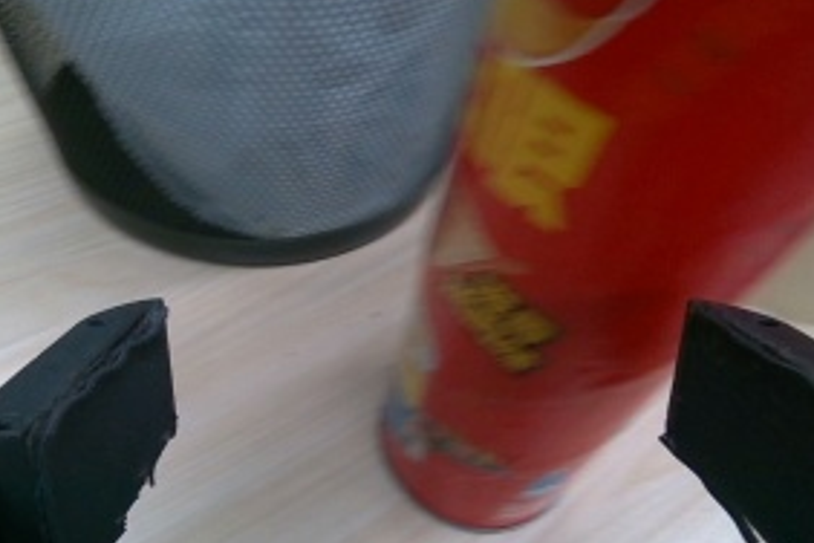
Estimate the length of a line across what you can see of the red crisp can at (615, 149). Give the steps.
Real size ≈ 6.2 cm
Edge pixels: (492, 31), (752, 281)
Size in the image = √((752 - 492)² + (281 - 31)²) = 361 px
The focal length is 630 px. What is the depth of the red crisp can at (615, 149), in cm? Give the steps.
Depth = focal length · real size / size in the image = 630 · 6.2 / 361 = 10.8 cm
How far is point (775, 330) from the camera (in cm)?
8.0
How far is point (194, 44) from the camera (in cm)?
18.4
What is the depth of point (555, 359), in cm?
12.9
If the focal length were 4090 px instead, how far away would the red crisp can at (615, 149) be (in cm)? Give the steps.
Depth = focal length · real size / size in the image = 4090 · 6.2 / 361 = 70.2 cm
